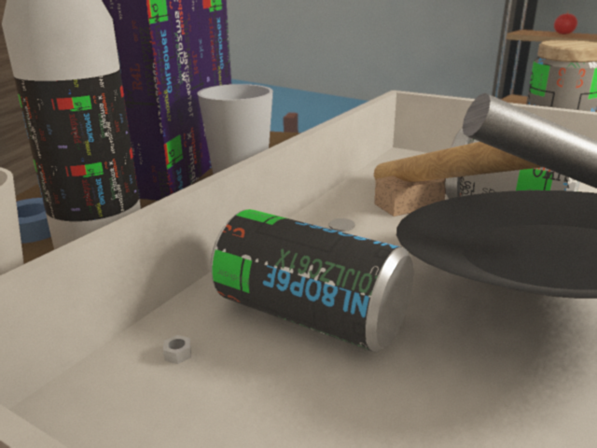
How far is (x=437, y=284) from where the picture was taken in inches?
16.09

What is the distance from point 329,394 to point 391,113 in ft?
1.502

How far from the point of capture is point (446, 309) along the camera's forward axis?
0.379 metres

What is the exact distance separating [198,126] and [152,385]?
14.15 inches

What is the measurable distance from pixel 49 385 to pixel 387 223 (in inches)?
12.28

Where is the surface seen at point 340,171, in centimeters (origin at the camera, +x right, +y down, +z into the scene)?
(4.6, -5.8, 59.2)

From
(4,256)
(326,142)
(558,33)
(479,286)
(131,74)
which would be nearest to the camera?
(4,256)

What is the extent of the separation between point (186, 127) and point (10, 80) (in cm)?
43.7

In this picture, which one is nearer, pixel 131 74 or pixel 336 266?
pixel 336 266

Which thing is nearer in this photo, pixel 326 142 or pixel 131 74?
pixel 131 74

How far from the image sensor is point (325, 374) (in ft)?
1.049

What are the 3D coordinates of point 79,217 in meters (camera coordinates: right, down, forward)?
(-0.173, -0.006, 0.427)

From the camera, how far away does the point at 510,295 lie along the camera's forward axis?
39.4 centimetres

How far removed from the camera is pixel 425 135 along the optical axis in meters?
0.685

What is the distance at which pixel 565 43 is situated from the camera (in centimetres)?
61.1

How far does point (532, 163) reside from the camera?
0.340 m

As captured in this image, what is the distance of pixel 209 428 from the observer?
28.3 centimetres

